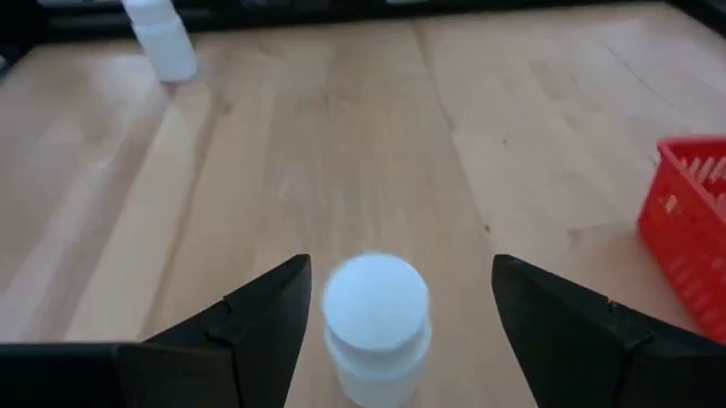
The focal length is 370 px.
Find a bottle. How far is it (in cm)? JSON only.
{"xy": [157, 24], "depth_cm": 30.8}
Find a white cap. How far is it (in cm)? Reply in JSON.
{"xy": [377, 290], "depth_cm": 12.3}
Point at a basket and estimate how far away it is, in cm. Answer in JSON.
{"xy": [682, 221], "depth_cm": 17.6}
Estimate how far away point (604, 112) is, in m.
0.29
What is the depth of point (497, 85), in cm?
32.4
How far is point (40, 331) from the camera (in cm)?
19.0
